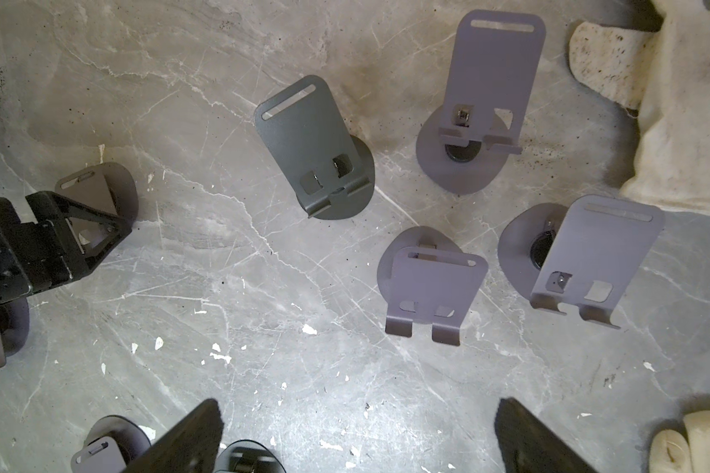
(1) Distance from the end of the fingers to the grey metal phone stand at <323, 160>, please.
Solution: Roughly 17.5cm.
